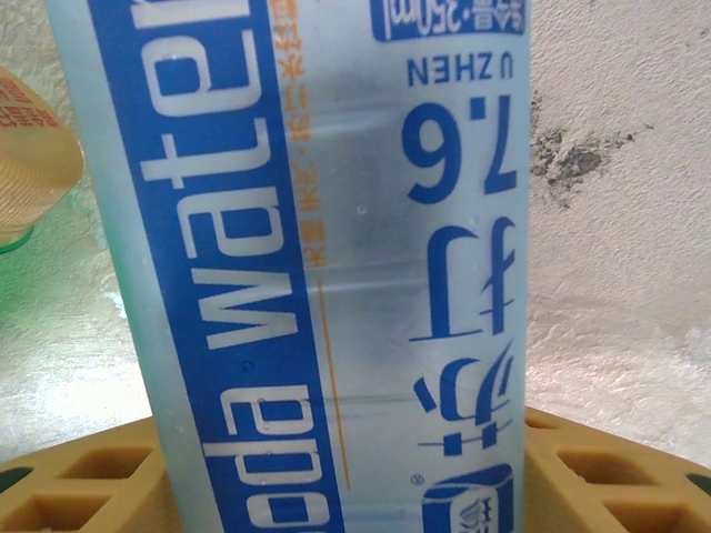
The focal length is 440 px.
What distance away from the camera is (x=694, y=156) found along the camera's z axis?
0.098 metres

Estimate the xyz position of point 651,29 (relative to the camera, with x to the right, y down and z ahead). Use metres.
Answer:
(0.063, -0.050, 0.092)

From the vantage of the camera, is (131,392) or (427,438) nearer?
(427,438)

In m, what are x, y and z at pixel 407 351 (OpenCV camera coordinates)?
(0.006, 0.010, 0.051)

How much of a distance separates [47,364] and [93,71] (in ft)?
0.325

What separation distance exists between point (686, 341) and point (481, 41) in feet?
0.348

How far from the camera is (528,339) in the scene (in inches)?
4.33

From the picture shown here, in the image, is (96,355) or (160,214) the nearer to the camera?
(160,214)

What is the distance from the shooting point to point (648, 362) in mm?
111

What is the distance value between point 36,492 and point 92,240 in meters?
0.061

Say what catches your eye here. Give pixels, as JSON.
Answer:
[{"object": "clear soda water bottle", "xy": [333, 244]}]

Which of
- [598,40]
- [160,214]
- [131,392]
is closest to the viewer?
[160,214]

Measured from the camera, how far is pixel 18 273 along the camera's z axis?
0.106 meters

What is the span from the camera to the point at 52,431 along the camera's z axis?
0.118 m

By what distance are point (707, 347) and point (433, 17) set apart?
116 mm

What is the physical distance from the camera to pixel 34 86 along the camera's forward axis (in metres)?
0.095

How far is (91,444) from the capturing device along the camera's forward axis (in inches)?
2.83

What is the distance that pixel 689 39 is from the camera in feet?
0.303
